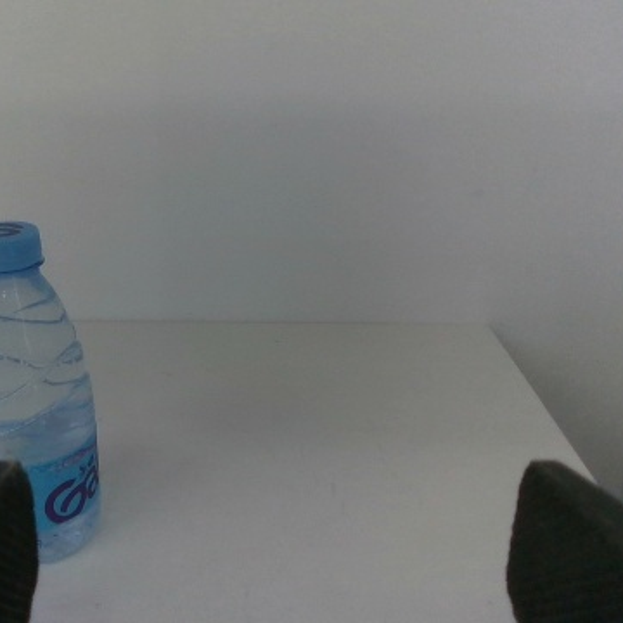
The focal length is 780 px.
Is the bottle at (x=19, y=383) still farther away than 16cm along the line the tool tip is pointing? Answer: Yes.
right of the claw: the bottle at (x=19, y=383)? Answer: No.
